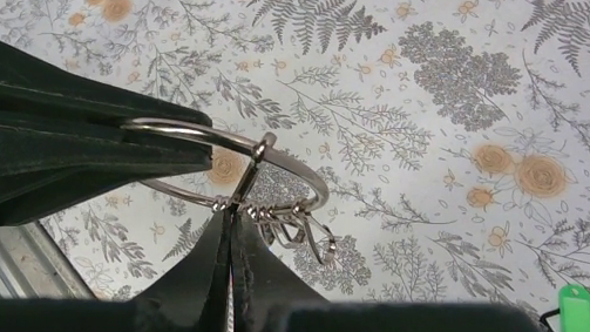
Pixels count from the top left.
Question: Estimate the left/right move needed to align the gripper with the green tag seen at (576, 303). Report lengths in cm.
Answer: 27.0 right

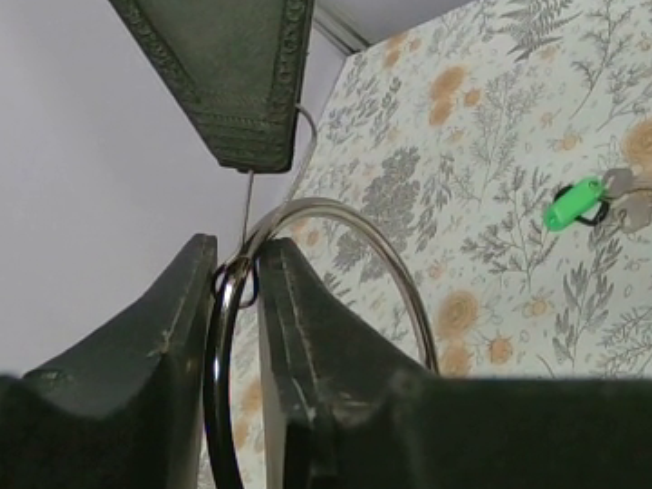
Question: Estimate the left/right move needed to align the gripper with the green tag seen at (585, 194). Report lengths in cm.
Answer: 23.5 right

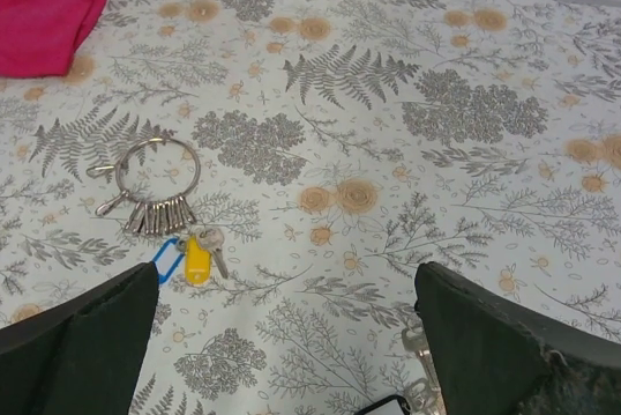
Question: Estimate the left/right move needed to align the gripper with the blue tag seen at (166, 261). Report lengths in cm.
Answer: 11.4 left

